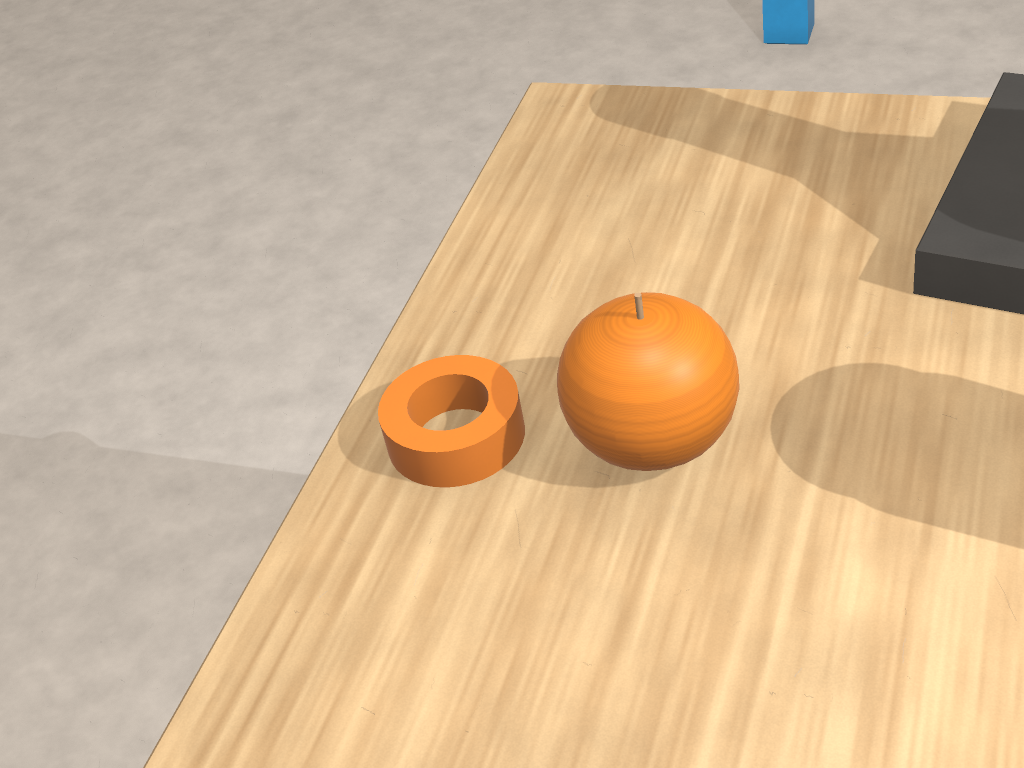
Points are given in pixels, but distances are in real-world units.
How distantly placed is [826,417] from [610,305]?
9.6 centimetres

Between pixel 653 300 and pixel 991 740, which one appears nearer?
pixel 991 740

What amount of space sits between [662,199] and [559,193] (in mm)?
50

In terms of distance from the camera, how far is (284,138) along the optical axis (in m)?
2.415

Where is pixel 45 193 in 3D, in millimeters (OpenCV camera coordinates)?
(-793, -324, 2396)

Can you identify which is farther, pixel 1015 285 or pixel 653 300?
pixel 1015 285

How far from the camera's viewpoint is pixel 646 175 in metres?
0.673

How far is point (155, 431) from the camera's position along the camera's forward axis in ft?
6.202

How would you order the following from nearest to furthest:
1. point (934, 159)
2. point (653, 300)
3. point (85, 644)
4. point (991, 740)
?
point (991, 740)
point (653, 300)
point (934, 159)
point (85, 644)

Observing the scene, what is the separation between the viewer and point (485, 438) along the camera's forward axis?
0.526 meters

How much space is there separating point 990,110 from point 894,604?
0.269 m

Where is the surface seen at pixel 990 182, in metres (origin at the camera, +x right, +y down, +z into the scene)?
(0.200, -0.084, 0.590)

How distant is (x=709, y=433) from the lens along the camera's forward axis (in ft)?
1.638

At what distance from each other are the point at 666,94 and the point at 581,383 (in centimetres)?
27.8

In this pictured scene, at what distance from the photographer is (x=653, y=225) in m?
0.642

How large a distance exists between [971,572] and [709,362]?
0.368 feet

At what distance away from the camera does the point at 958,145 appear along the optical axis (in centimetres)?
65.4

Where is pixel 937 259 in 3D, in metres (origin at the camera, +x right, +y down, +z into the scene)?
(0.170, -0.050, 0.563)

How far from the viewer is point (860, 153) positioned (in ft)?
2.167

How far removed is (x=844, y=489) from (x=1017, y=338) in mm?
106

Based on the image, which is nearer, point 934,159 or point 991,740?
point 991,740

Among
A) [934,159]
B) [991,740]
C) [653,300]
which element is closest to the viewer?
[991,740]

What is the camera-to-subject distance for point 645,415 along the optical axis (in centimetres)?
48.8
